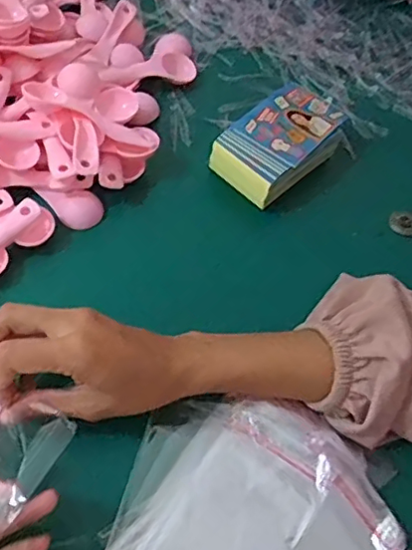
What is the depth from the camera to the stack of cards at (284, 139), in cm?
48.8
